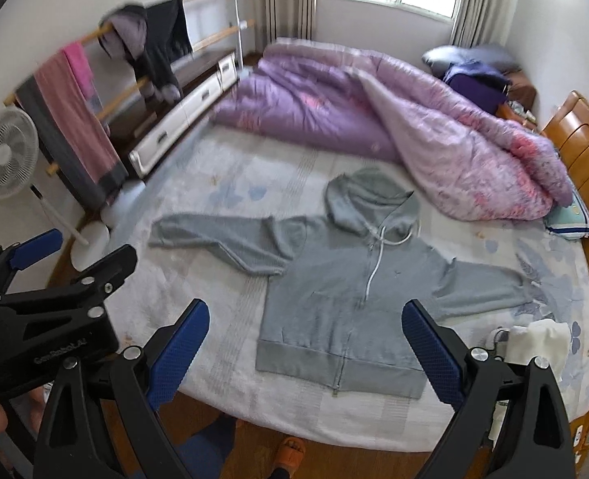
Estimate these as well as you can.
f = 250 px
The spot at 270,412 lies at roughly 475 millimeters from the camera.
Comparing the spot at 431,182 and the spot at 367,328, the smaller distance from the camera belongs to the spot at 367,328.
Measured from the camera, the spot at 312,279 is 644 millimeters away.
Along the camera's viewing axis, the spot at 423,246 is 694 millimeters out.
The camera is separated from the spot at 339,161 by 868 millimeters.
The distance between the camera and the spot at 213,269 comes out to 655 millimeters.
